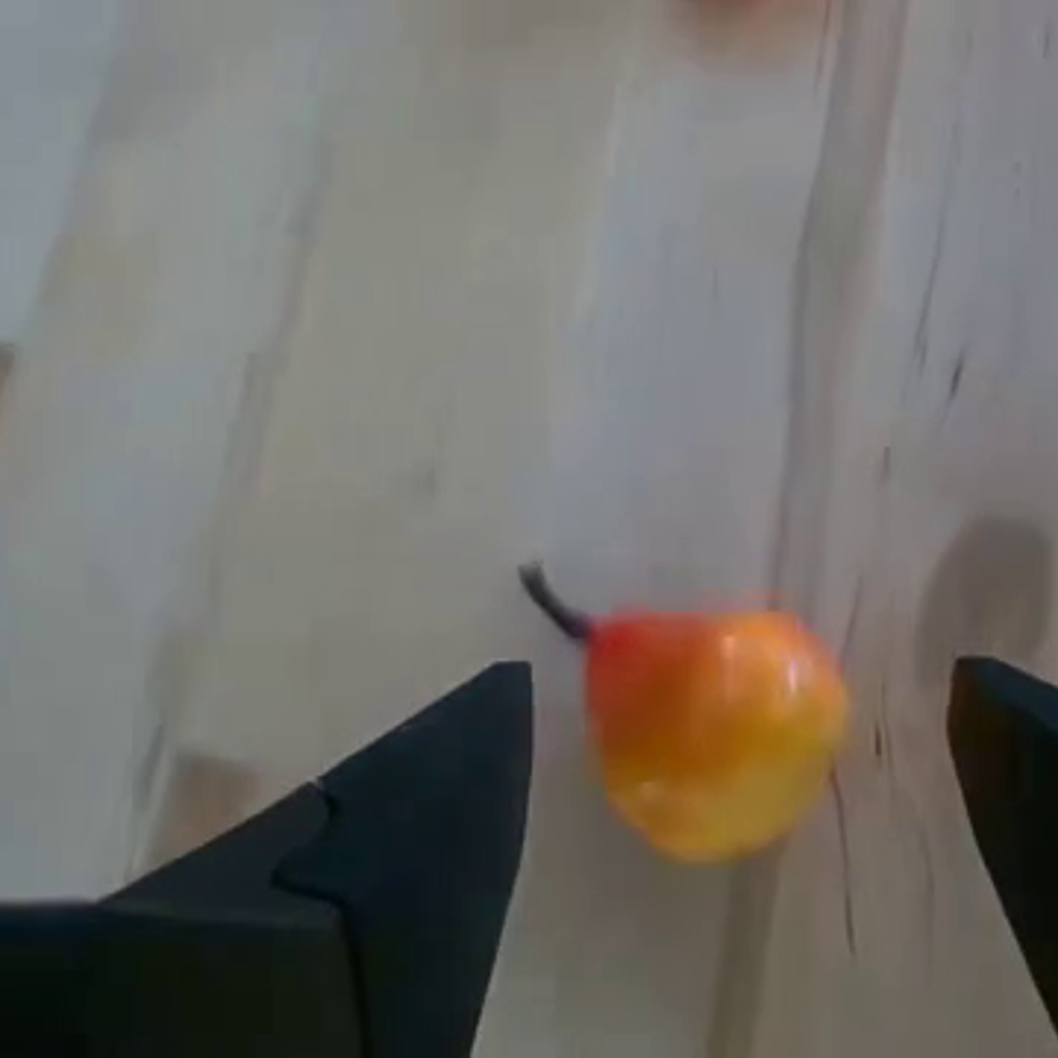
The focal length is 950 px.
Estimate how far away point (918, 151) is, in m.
0.146
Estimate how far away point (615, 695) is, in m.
0.111
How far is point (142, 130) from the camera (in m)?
0.158
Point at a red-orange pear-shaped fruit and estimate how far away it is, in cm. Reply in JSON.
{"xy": [712, 686], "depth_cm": 10.7}
